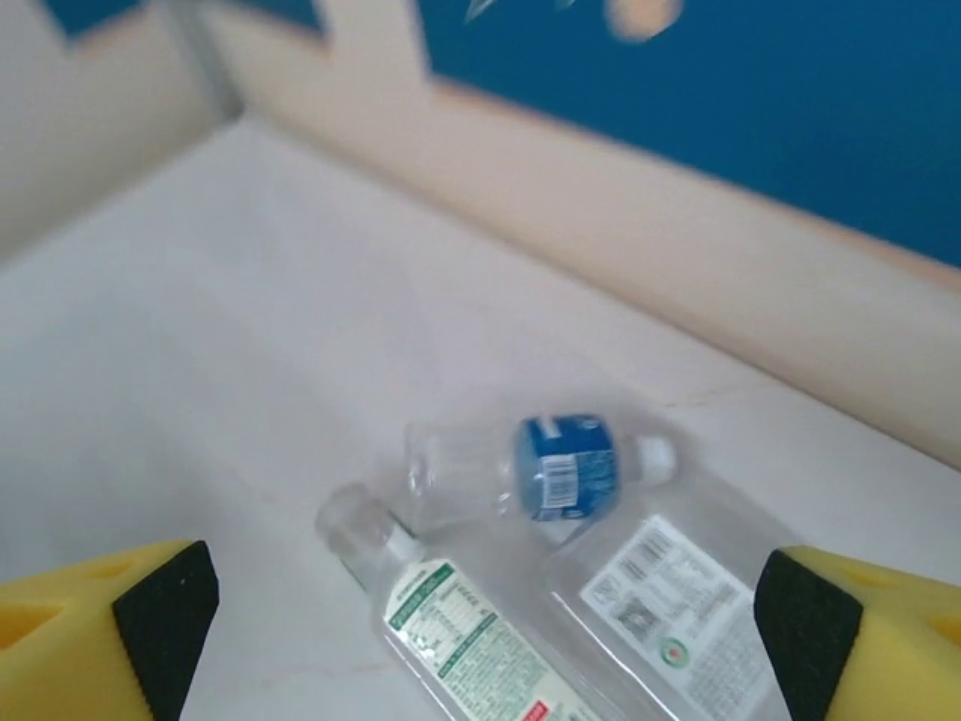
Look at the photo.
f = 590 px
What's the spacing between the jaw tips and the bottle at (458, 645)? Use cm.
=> ~20.2 centimetres
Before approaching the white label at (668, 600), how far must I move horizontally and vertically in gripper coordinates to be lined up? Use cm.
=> right by 8.9 centimetres, down by 15.7 centimetres
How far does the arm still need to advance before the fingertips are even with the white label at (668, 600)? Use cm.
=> ~13.2 centimetres
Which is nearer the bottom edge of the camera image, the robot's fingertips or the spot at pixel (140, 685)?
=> the spot at pixel (140, 685)
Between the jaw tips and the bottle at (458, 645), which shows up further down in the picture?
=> the bottle at (458, 645)
